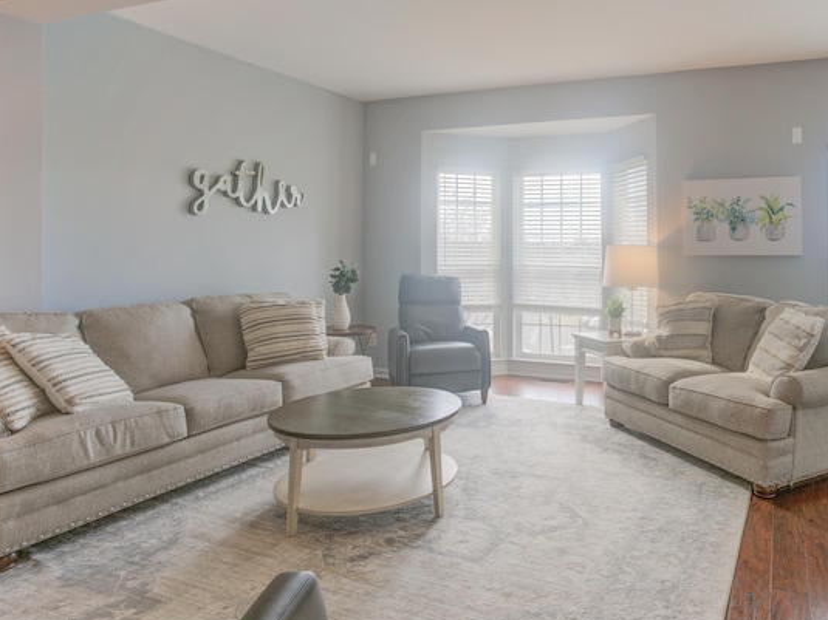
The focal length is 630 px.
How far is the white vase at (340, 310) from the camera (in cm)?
544.1
